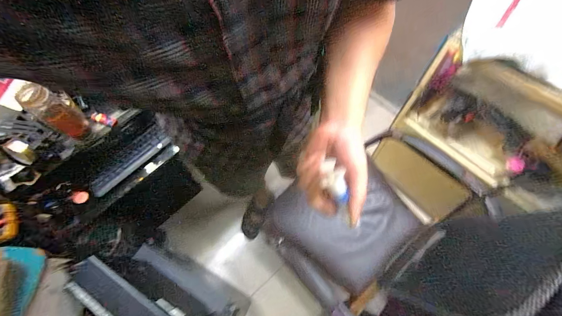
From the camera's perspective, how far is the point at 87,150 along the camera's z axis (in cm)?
71.8

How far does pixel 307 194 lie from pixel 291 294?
1071 mm

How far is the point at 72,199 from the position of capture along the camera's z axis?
707 millimetres

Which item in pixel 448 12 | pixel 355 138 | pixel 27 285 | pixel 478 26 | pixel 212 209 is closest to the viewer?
pixel 355 138

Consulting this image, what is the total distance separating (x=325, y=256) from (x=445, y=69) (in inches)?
31.15

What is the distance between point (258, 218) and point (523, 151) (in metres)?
1.11

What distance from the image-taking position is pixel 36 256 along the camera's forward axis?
0.57m

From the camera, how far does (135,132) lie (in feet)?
2.58

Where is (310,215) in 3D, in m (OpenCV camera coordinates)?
(0.106, 0.205, 0.864)

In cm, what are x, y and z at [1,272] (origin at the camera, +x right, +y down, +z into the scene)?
(-56.5, 23.2, 49.5)

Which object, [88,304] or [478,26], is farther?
[478,26]

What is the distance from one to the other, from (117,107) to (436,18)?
1077mm

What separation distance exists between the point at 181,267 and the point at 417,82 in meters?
1.22

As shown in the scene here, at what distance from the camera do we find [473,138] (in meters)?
0.90

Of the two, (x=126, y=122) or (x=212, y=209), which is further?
(x=212, y=209)

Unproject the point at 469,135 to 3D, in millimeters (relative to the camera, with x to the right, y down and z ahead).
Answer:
(702, -82, 912)

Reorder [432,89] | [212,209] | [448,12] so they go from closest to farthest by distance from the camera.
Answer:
[448,12], [432,89], [212,209]

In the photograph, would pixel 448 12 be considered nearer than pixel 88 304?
No

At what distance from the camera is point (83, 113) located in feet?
2.27

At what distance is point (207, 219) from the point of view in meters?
1.27

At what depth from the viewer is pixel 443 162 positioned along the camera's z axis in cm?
77.5

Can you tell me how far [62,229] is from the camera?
68.5 cm

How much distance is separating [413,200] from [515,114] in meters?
0.42
